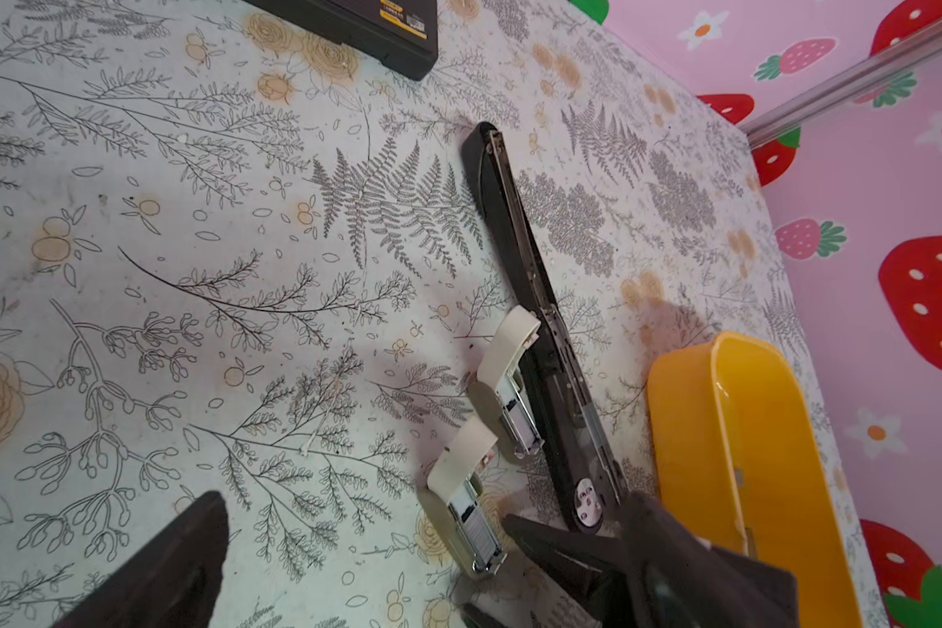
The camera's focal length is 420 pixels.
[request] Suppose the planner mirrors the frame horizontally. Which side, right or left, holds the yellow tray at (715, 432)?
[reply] left
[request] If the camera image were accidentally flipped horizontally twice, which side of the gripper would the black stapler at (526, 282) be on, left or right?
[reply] right
